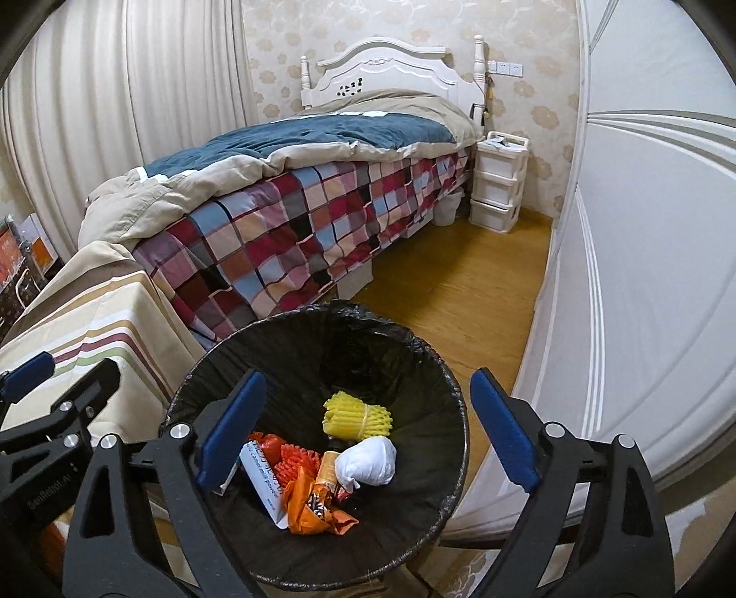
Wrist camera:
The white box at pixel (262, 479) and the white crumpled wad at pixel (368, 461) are 0.103 meters apart.
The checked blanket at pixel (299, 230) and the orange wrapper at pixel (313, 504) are 0.595 meters apart.
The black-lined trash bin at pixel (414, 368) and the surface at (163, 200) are 0.502 meters apart.
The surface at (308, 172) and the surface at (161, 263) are 0.407 meters apart.
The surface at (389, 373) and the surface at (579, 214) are 0.665 meters apart.
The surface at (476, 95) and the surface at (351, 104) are 0.854 meters apart.
